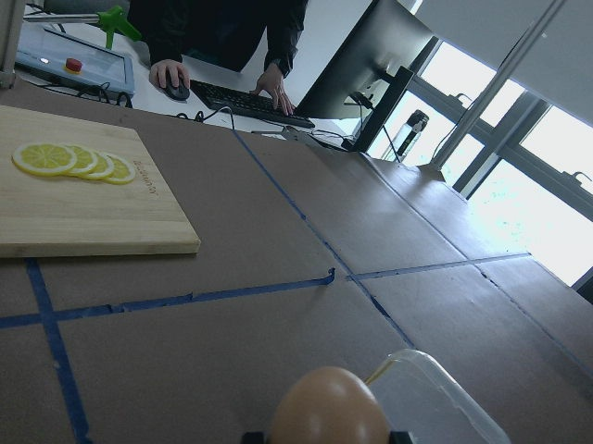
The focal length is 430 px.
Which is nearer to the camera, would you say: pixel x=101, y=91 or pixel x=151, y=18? pixel x=101, y=91
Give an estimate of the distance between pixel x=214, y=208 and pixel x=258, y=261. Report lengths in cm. 10.5
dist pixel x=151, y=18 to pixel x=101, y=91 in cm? 42.7
